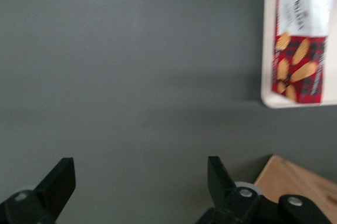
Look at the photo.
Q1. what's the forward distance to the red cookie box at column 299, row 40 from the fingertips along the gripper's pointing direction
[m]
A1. 0.257m along the approach axis.

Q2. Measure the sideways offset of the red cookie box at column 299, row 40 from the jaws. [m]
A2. 0.268m right or so.

